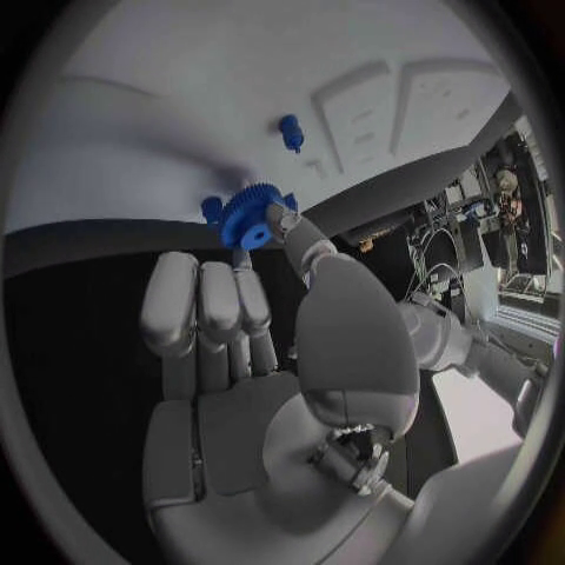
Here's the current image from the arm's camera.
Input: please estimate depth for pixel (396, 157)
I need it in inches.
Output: 5.5 inches
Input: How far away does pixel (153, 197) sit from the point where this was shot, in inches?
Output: 4.0 inches
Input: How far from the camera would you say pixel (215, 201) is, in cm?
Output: 14.2 centimetres
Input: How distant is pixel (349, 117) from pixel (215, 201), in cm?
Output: 13.0 centimetres
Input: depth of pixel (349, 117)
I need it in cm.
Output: 8.4 centimetres
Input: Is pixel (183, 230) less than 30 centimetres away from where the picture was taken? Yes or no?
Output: yes
